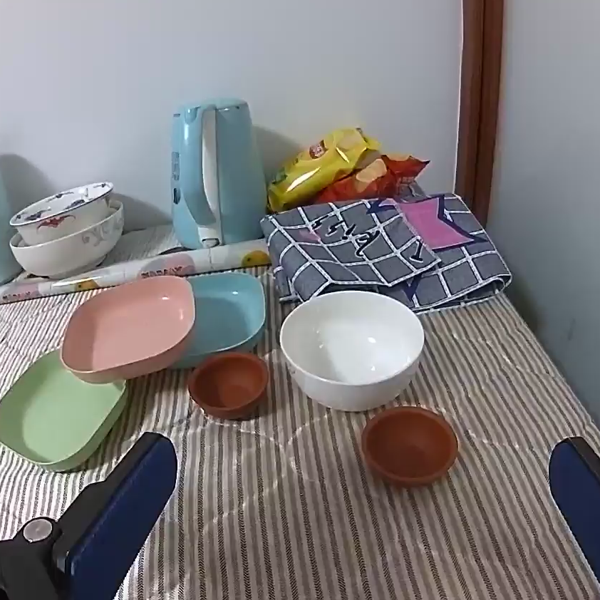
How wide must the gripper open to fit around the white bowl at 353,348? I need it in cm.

11.8 centimeters.

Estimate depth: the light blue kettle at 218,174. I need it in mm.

537 millimeters.

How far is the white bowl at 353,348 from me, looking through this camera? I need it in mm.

411 millimeters.

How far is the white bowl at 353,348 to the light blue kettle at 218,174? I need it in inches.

12.1 inches.

